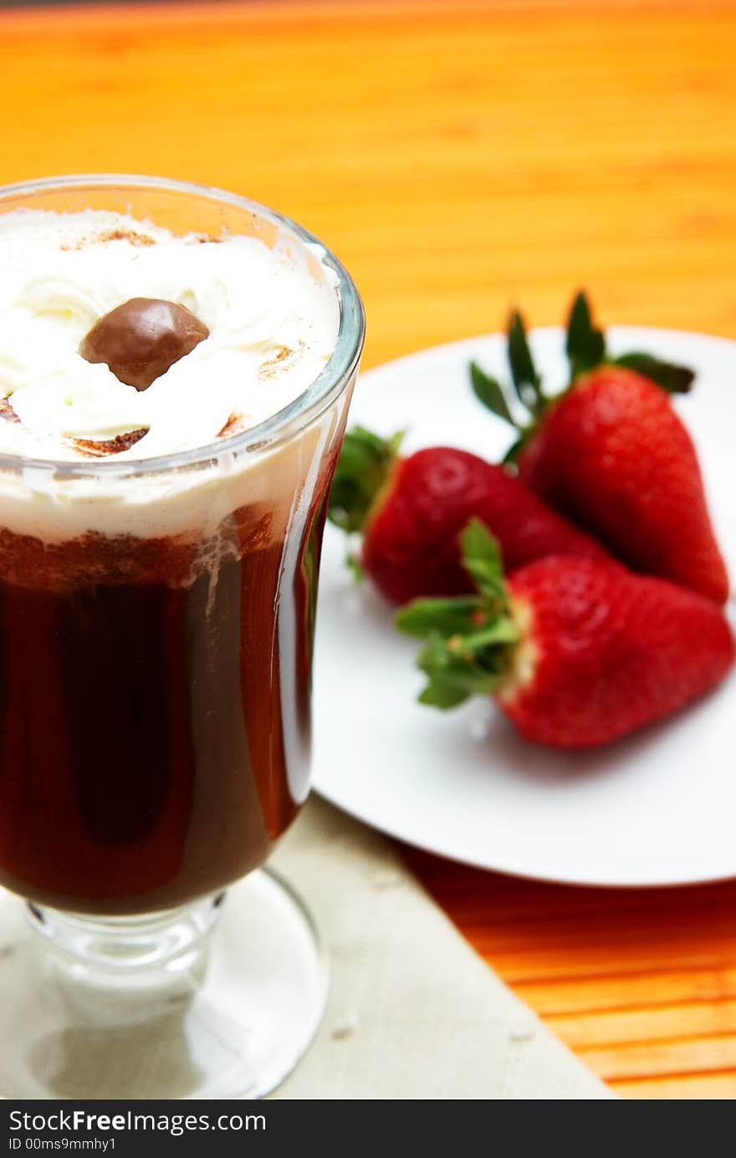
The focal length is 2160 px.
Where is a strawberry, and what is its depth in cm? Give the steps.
Pixel: (615, 454)
Opposite edges: (515, 315), (721, 602)
Apparent size = sqrt((721 - 515)^2 + (602 - 315)^2) = 353 px
Physical size: about 6.4 cm
Depth = focal length * physical size / apparent size = 2160 * 6.4 / 353 = 39.2 cm
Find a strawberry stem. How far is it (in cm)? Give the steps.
Pixel: (580, 364)
Opposite edges: (473, 390), (684, 366)
Apparent size = sqrt((684 - 473)^2 + (390 - 366)^2) = 212 px
Physical size: about 3.9 cm
Depth = focal length * physical size / apparent size = 2160 * 3.9 / 212 = 39.7 cm
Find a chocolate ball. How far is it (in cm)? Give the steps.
Pixel: (143, 339)
Opposite edges: (81, 354), (204, 324)
Apparent size = sqrt((204 - 81)^2 + (354 - 324)^2) = 127 px
Physical size: about 1.6 cm
Depth = focal length * physical size / apparent size = 2160 * 1.6 / 127 = 27.2 cm
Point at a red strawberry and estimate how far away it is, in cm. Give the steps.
Pixel: (438, 516)
Opposite edges: (332, 495), (605, 553)
Apparent size = sqrt((605 - 332)^2 + (553 - 495)^2) = 279 px
Physical size: about 5.1 cm
Depth = focal length * physical size / apparent size = 2160 * 5.1 / 279 = 39.5 cm
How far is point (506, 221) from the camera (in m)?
0.495
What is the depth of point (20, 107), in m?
0.515
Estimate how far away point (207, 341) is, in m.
0.282
